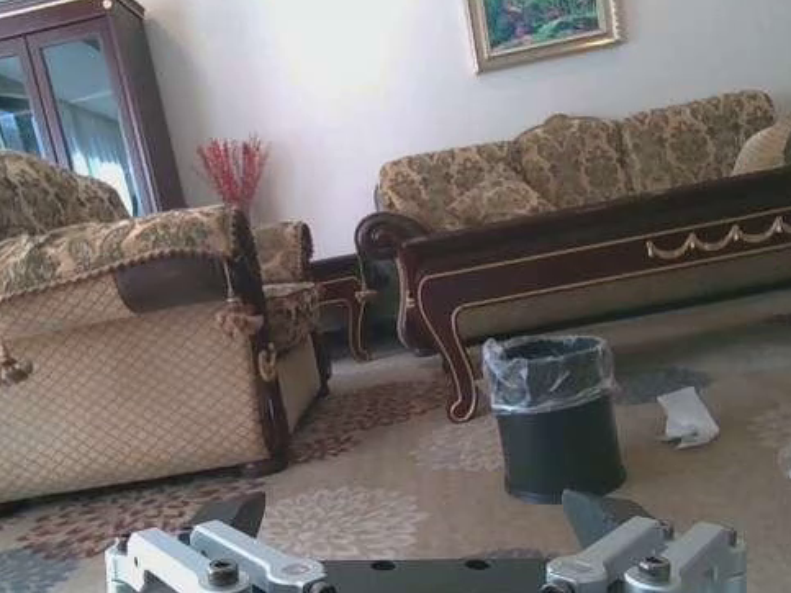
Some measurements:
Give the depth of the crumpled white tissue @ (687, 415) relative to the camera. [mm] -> 1287 mm
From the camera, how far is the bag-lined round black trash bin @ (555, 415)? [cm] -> 109.6 cm
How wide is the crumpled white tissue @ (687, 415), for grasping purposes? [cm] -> 9.5 cm
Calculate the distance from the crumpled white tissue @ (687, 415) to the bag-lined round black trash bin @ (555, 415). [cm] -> 37.0 cm
